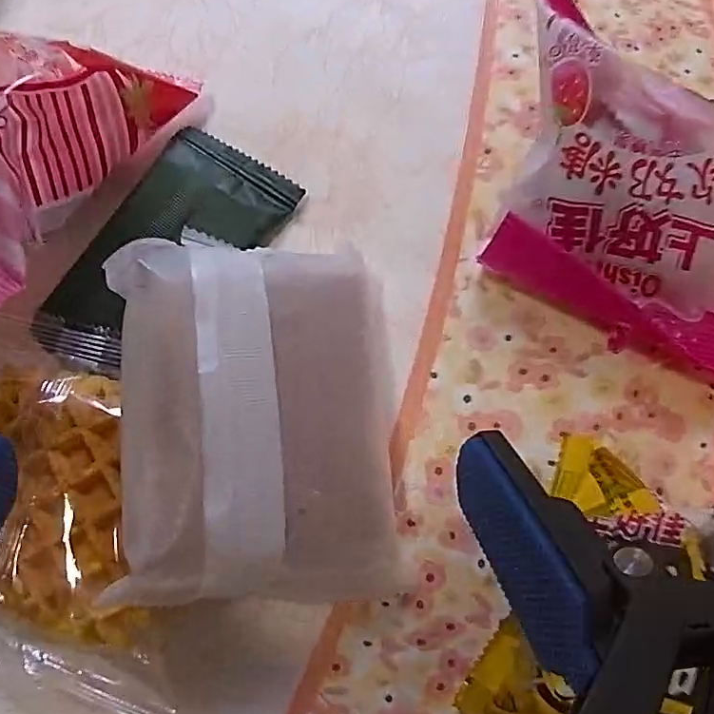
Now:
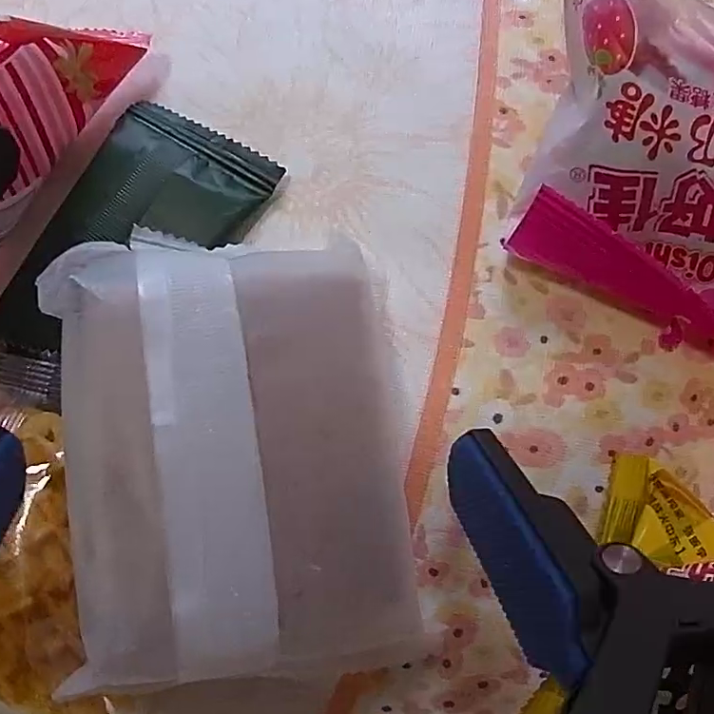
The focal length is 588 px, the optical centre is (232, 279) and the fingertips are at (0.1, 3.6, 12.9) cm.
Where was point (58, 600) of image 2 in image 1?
[100, 529]
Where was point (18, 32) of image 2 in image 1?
[95, 61]
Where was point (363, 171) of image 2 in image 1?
[369, 194]
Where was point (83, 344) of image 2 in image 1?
[145, 312]
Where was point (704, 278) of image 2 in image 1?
[647, 293]
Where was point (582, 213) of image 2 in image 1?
[542, 236]
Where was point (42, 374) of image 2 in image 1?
[95, 345]
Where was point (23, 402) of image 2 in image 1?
[77, 367]
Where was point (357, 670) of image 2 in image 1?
[345, 601]
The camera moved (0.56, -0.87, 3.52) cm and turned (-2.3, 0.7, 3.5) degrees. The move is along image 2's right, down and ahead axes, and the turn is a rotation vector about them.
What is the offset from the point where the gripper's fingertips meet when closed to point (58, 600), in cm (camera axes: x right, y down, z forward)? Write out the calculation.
Same point in image 1: (100, 529)
Lens distortion: too large to triangulate
Depth ≈ 11.5 cm
Right of the camera ≈ -4.0 cm
Down from the camera ≈ 7.3 cm
From the fingertips = (right, down, depth) - fingertips = (-4.0, 7.3, 11.5) - (0.1, 3.6, 12.9) = (-4.1, 3.7, -1.4) cm
Between the fingers? no
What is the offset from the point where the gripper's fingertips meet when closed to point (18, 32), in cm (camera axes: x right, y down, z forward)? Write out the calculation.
Same point in image 1: (95, 61)
Lens distortion: too large to triangulate
Depth ≈ 14.0 cm
Right of the camera ≈ -5.7 cm
Down from the camera ≈ -6.6 cm
From the fingertips = (right, down, depth) - fingertips = (-5.7, -6.6, 14.0) - (0.1, 3.6, 12.9) = (-5.8, -10.2, 1.1) cm
Between the fingers? no
